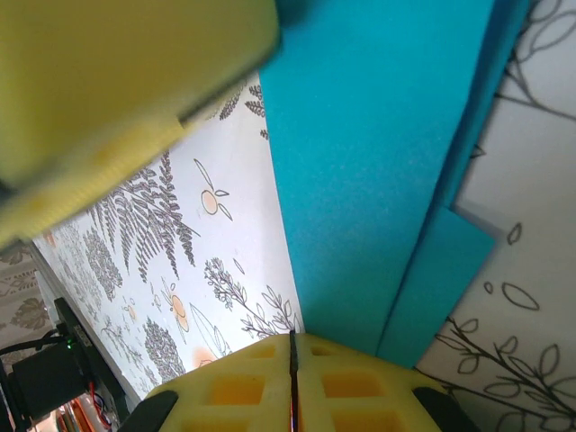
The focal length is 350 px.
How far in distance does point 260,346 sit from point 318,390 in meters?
0.022

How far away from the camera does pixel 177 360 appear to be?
17.7 centimetres

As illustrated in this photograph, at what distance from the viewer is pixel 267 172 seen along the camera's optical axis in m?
0.084

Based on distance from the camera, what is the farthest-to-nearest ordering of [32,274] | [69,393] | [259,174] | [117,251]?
[32,274] → [69,393] → [117,251] → [259,174]

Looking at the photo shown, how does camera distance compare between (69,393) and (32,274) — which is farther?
(32,274)

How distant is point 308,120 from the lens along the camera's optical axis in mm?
69

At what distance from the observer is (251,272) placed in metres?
0.102

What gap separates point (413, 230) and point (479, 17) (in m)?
0.032

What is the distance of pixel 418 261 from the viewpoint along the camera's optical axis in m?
0.061

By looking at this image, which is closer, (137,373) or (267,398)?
(267,398)

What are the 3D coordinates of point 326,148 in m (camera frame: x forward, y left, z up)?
(0.068, -0.007, 0.013)

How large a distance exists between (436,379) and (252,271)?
55 millimetres

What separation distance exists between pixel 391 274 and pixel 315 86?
3.7 centimetres

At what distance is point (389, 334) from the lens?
7.0 centimetres

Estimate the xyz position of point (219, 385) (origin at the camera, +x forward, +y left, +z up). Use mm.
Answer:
(68, 14, -33)

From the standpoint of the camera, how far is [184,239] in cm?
12.8

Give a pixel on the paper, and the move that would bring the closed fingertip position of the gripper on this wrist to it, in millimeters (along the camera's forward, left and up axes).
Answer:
(379, 162), offset (-33, -14, 45)

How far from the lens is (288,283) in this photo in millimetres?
91
